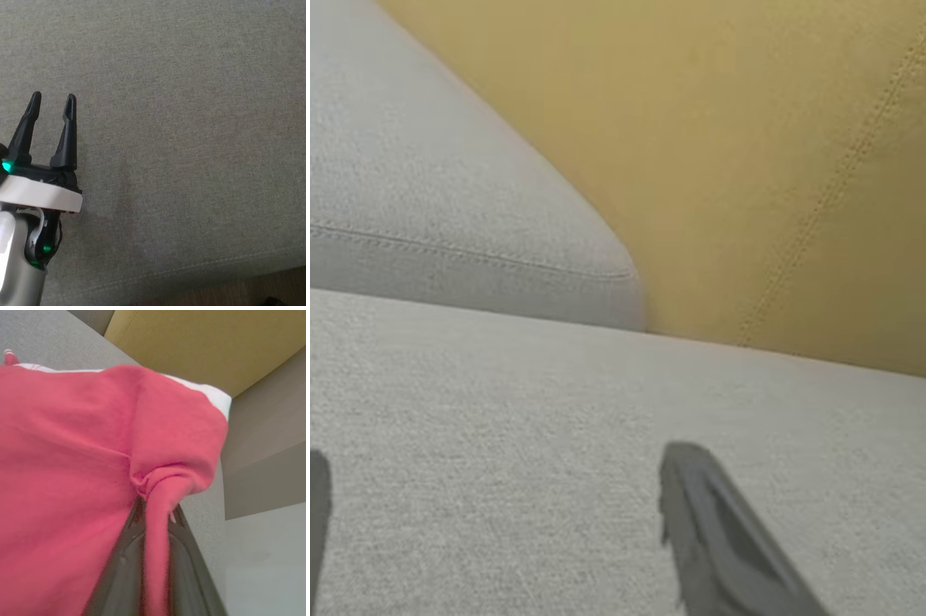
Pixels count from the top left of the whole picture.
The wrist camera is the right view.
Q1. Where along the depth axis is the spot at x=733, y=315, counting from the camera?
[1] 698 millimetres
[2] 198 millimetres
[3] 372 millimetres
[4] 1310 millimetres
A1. [1]

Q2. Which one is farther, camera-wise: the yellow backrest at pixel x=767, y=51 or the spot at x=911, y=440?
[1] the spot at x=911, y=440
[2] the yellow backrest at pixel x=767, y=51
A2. [2]

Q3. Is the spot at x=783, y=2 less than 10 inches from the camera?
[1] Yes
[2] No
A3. [2]

